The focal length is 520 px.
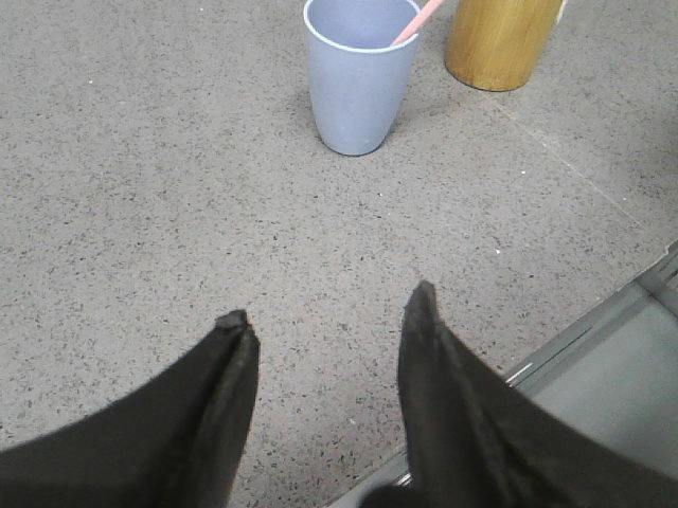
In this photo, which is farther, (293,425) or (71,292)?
(71,292)

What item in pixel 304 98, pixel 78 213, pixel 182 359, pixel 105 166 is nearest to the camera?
pixel 182 359

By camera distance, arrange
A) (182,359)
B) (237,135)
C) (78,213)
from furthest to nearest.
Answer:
(237,135), (78,213), (182,359)

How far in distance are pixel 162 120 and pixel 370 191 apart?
18.1 centimetres

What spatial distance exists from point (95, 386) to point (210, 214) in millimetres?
133

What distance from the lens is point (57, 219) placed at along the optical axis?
1.190 feet

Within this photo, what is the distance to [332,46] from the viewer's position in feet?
1.048

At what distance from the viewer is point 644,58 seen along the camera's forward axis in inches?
20.07

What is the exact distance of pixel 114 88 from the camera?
1.462 ft

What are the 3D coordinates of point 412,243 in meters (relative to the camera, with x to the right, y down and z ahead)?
(0.051, 0.009, 0.365)

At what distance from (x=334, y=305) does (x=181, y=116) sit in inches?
8.39

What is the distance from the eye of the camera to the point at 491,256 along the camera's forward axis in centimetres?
36.2

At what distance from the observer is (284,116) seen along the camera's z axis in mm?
436

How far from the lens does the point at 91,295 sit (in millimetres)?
329

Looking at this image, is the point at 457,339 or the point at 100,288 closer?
the point at 457,339

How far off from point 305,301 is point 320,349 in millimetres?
35

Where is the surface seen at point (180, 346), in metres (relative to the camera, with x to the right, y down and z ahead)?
(-0.095, 0.070, 0.312)

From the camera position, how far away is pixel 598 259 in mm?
365

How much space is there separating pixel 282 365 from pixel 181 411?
241mm

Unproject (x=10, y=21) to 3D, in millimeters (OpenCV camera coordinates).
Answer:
(-311, -197, 493)

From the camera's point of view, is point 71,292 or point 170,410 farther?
point 71,292

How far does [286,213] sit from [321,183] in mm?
39

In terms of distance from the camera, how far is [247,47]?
0.490 metres
